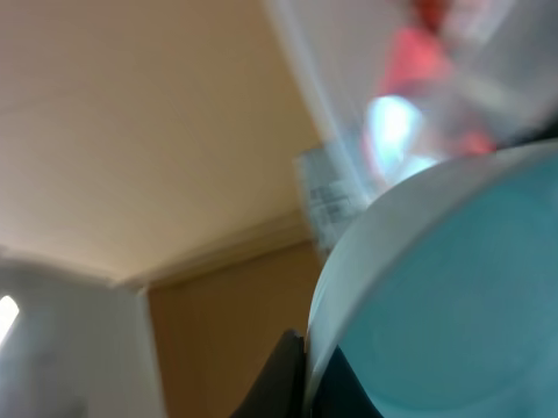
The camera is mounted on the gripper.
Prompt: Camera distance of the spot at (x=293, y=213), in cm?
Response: 106.3 cm

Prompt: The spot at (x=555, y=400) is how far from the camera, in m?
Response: 0.124 m

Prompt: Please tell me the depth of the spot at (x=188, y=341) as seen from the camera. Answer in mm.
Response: 1109 mm

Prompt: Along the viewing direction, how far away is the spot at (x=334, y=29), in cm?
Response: 24.8 cm

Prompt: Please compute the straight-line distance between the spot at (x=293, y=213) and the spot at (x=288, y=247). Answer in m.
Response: 0.113 m

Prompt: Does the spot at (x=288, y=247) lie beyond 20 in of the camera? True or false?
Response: true

